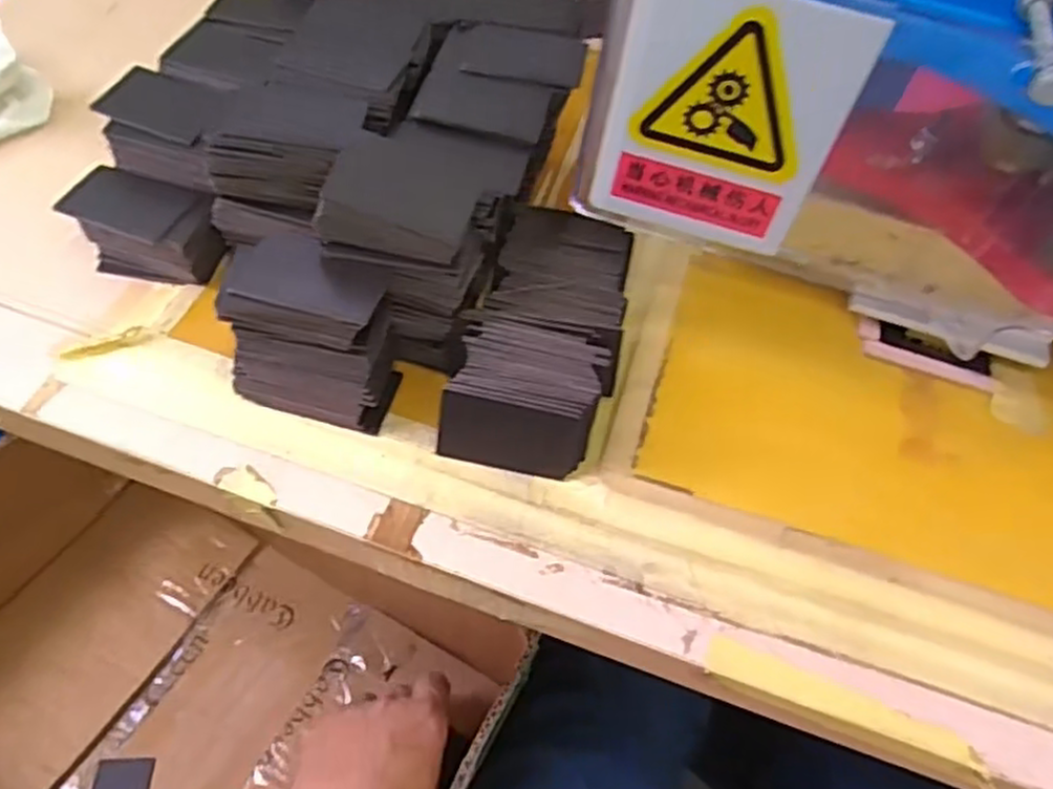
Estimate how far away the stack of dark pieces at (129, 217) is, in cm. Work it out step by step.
Endpoints: (53, 205), (224, 253)
Real size ~ 8.3 cm
Size in the image = sqrt((224 - 53)**2 + (253 - 205)**2) = 178 px
Focal length ~ 770 px
Depth = focal length * real size / size in the image = 770 * 8.3 / 178 = 35.9 cm
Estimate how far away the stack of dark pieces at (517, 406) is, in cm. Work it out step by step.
Endpoints: (442, 390), (595, 415)
Real size ~ 6.5 cm
Size in the image = sqrt((595 - 442)**2 + (415 - 390)**2) = 155 px
Depth = focal length * real size / size in the image = 770 * 6.5 / 155 = 32.3 cm
